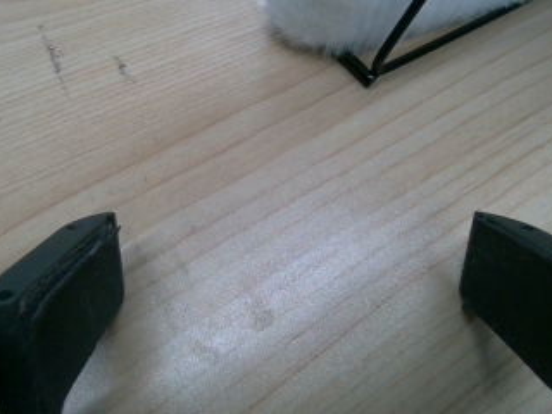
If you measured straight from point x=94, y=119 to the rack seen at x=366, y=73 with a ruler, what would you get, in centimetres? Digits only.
9.7
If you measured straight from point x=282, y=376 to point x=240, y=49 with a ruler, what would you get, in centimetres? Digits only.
11.5
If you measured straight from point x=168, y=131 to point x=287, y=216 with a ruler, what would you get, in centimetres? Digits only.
5.0
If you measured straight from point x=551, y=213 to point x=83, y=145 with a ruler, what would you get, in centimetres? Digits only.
14.9
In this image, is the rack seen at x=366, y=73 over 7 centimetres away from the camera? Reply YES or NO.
YES
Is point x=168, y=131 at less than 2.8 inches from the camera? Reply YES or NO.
NO
